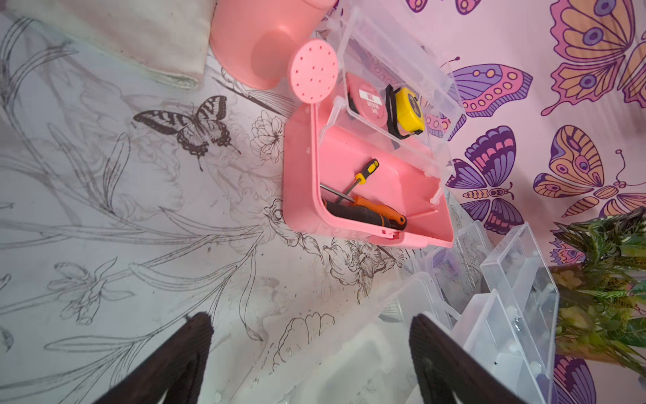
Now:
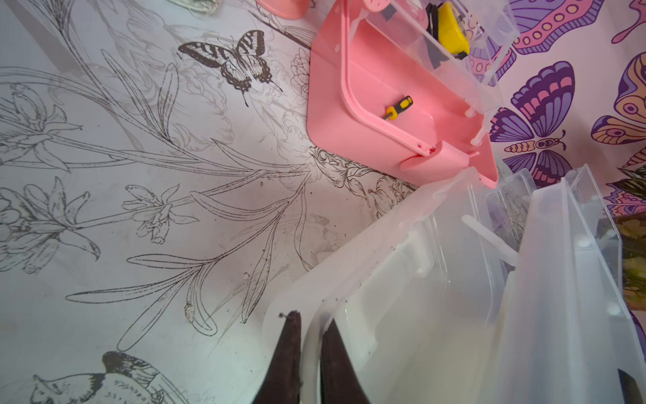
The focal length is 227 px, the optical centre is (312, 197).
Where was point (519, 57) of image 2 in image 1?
[468, 118]
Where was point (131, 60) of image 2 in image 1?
[80, 132]
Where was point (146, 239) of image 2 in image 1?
[71, 321]
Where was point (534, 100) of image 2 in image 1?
[484, 155]
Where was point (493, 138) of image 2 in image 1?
[452, 185]
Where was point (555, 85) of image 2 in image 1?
[500, 144]
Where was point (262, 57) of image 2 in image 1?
[223, 121]
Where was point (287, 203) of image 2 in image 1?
[235, 268]
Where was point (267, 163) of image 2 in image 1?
[218, 227]
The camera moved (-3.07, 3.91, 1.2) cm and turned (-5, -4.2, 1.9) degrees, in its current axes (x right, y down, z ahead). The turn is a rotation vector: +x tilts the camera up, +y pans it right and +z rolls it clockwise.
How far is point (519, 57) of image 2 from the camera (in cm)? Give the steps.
In image 1: (468, 118)
Lens distortion: small, but non-square pixels can throw off triangulation
Depth ~ 41.9 cm
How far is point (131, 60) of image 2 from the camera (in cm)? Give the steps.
In image 1: (80, 132)
Lens distortion: small, but non-square pixels can throw off triangulation
Depth ~ 16.7 cm
